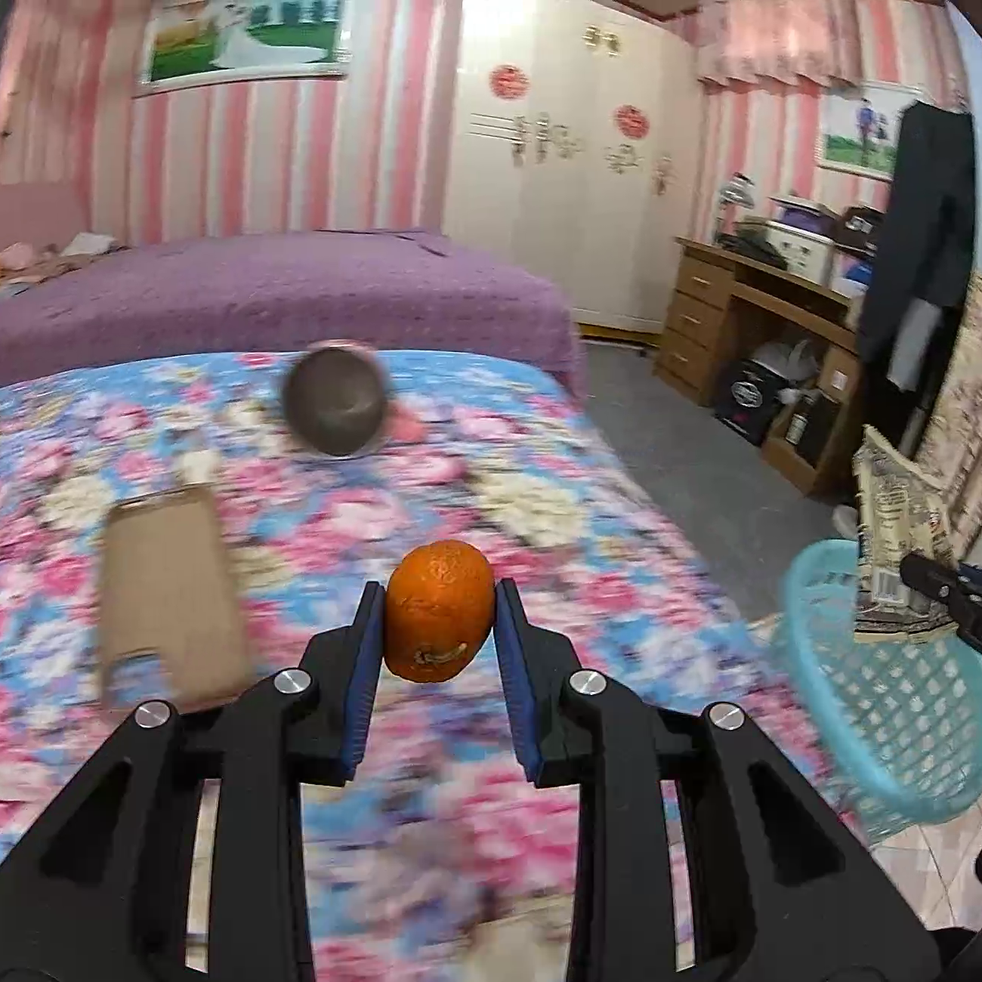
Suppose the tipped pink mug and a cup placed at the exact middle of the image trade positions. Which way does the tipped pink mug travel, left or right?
Right
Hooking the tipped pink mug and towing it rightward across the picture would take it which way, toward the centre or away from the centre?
Toward the centre
